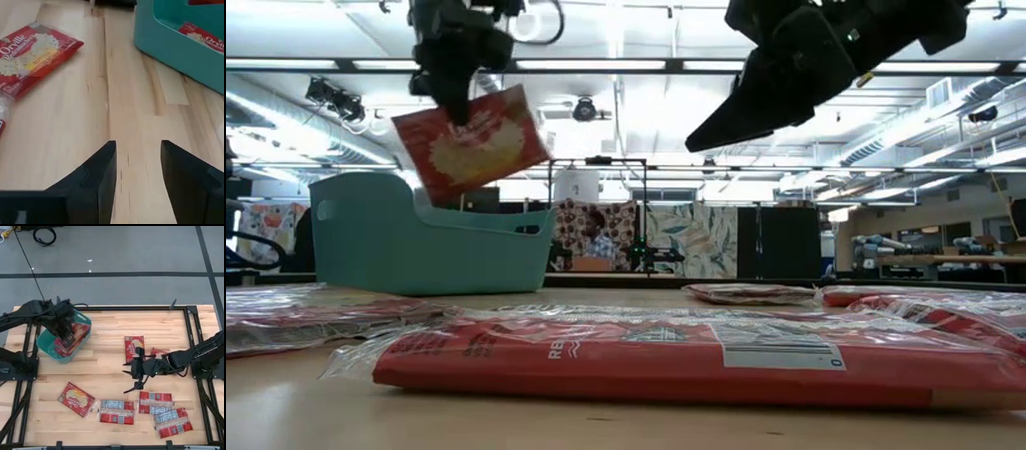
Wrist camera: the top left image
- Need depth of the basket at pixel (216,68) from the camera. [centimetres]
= 32
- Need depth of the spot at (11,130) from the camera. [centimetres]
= 25
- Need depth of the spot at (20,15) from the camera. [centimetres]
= 40
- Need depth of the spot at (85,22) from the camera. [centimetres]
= 42
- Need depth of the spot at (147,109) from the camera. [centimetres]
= 31
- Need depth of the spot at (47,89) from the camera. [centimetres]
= 30
